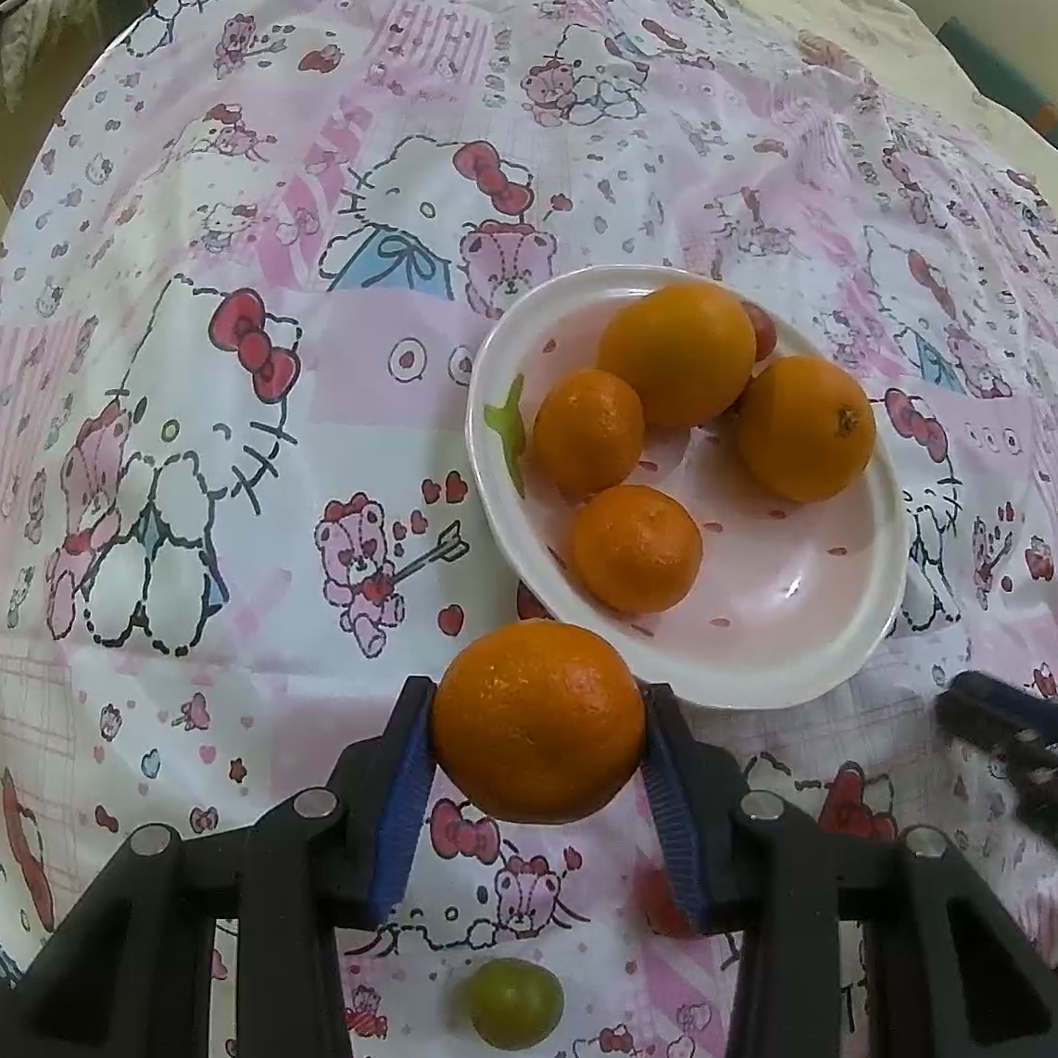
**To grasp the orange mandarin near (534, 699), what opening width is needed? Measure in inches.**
about 1.6 in

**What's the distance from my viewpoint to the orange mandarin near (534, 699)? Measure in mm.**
about 99 mm

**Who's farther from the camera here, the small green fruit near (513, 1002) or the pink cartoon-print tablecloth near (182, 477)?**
the pink cartoon-print tablecloth

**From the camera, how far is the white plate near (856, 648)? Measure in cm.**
about 19.1 cm

